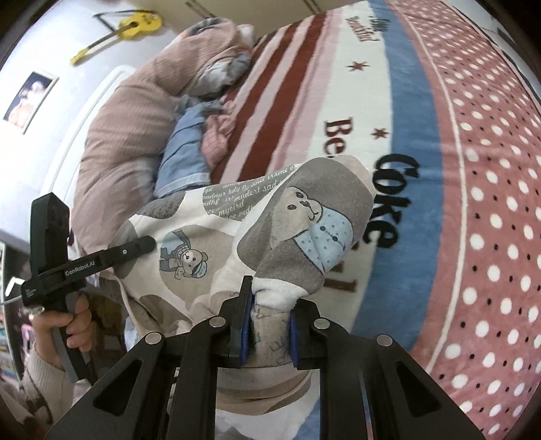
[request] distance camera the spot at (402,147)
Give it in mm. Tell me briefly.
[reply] The depth of the spot at (402,147) is 230 mm.
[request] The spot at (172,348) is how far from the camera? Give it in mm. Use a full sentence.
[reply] The camera's distance to the spot at (172,348) comes out to 66 mm.
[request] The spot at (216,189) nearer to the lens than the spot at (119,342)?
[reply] yep
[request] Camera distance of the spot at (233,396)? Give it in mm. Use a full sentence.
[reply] Seen from the camera, the spot at (233,396) lies at a depth of 93 mm.
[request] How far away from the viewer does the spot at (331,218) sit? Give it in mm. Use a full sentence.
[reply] The spot at (331,218) lies at roughly 104 mm from the camera.
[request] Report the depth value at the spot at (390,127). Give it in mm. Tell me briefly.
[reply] The depth at the spot at (390,127) is 247 mm.
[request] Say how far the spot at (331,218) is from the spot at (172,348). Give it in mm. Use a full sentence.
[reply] From the spot at (331,218) to the spot at (172,348) it is 95 mm.
